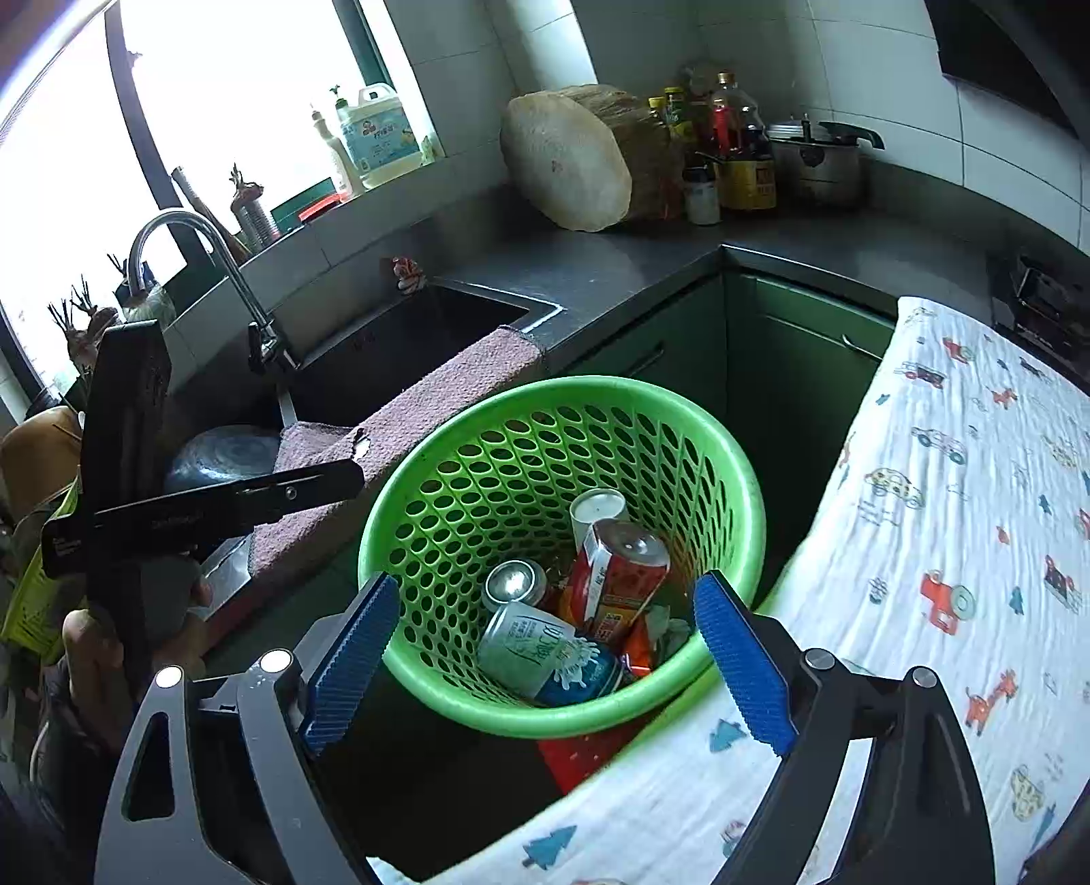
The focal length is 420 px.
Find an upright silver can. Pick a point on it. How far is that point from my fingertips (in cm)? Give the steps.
Where the fingertips would meet: at (547, 579), depth ≈ 12.9 cm
Upright silver can: at (515, 583), depth ≈ 37.9 cm
Forward = object depth - fingertip depth = 37.9 - 12.9 = 25.0 cm
Right of the fingertips ≈ -2.7 cm
Down from the fingertips ≈ 7.4 cm
Distance = sqrt(forward^2 + right^2 + down^2) = sqrt(25.0^2 + (-2.7)^2 + 7.4^2) = 26.2 cm
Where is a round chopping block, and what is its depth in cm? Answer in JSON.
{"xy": [566, 164], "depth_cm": 61.4}
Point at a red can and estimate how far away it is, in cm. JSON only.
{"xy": [617, 572], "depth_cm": 30.9}
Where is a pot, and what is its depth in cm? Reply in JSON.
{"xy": [815, 164], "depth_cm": 51.1}
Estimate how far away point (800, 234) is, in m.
0.527
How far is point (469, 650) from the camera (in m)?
0.340
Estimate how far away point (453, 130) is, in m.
0.681
